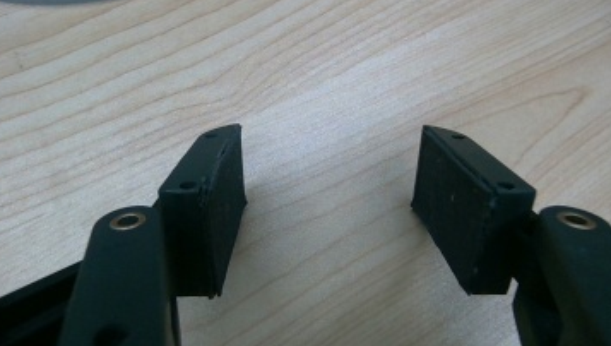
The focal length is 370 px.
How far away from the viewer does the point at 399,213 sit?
10.7 centimetres

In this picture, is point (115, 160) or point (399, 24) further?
point (399, 24)

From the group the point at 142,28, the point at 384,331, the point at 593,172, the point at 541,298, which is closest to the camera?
the point at 541,298

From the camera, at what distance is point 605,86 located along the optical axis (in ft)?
0.422

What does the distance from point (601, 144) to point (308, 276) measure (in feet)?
0.340

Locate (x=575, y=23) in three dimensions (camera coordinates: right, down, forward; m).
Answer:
(0.106, -0.059, 0.142)

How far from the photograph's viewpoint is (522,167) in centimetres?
11.4

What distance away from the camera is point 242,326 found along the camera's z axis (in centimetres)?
9.3

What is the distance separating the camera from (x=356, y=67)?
130 millimetres

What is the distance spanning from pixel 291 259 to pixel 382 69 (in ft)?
0.239

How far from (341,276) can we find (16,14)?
0.493 ft

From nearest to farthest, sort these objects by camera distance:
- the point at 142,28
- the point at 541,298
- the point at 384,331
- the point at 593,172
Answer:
the point at 541,298
the point at 384,331
the point at 593,172
the point at 142,28

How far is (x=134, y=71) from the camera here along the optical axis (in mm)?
127

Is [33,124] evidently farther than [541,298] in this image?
Yes

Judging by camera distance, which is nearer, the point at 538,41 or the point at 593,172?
the point at 593,172

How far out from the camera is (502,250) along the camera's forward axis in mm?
71

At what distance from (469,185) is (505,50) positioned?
88 mm

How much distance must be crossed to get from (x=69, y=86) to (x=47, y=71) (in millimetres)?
11

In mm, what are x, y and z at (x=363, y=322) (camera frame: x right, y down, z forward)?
(15, 38, 94)

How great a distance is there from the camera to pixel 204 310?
3.71 inches

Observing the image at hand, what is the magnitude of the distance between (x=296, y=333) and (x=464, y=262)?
44 millimetres

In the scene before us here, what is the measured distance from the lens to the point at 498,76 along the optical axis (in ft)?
0.424

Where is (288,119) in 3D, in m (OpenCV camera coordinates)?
(-0.005, -0.017, 0.120)
